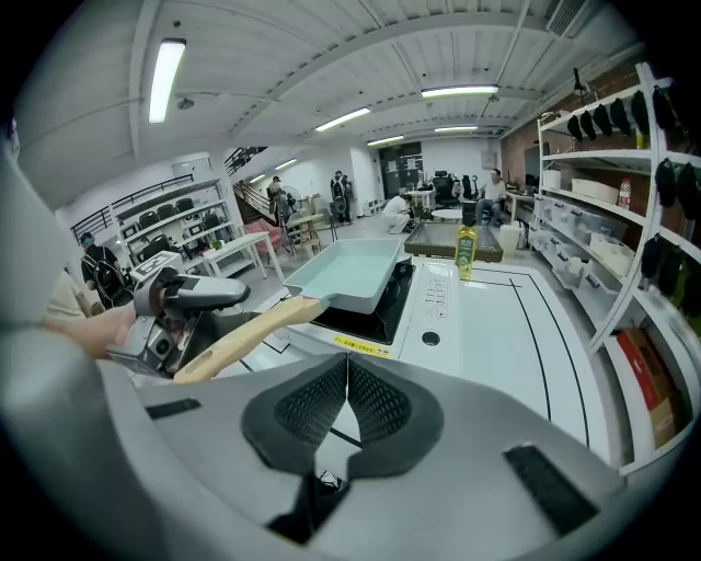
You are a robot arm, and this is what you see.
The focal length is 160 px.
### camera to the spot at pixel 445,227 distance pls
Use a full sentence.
The spot at pixel 445,227 has a depth from the camera of 4.2 feet.

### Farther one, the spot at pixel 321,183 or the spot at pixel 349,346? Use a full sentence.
Of the spot at pixel 321,183 and the spot at pixel 349,346, the one farther from the camera is the spot at pixel 321,183.

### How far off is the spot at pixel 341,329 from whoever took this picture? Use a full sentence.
The spot at pixel 341,329 appears at a camera distance of 0.8 feet.

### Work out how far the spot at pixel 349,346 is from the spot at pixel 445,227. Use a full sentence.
Measured point to point, the spot at pixel 349,346 and the spot at pixel 445,227 are 4.7 feet apart.

